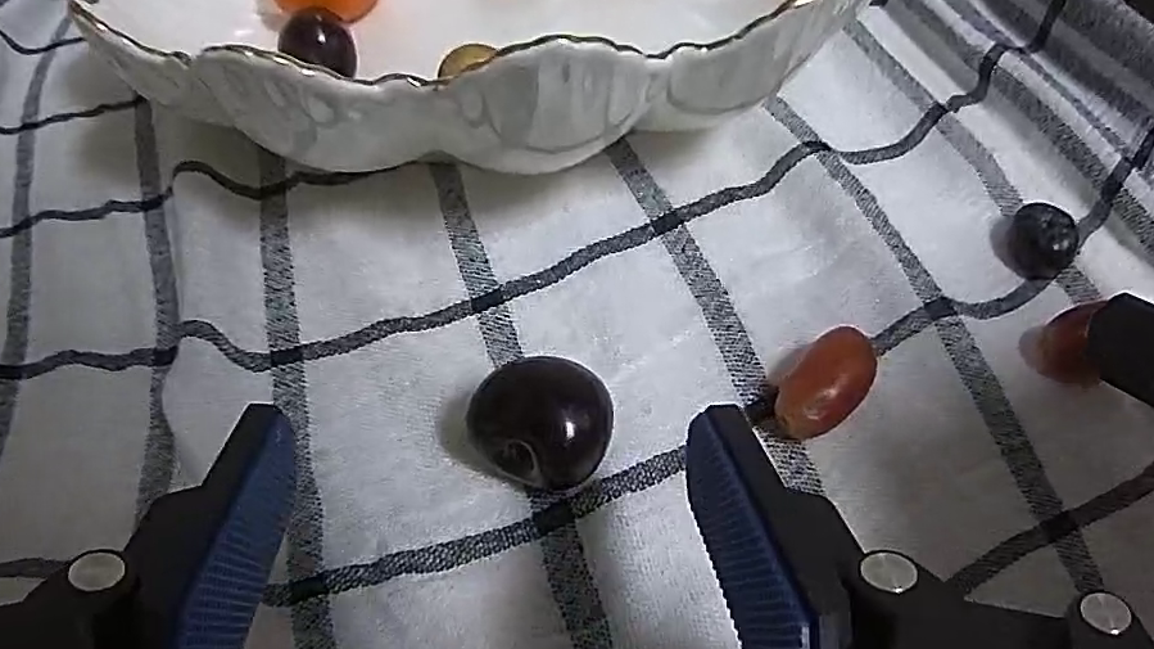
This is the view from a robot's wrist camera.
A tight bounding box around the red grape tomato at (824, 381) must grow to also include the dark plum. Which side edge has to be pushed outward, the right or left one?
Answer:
Left.
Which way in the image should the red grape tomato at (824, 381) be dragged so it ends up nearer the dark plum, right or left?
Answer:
Left.
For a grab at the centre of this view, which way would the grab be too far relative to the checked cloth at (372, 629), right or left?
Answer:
Right.
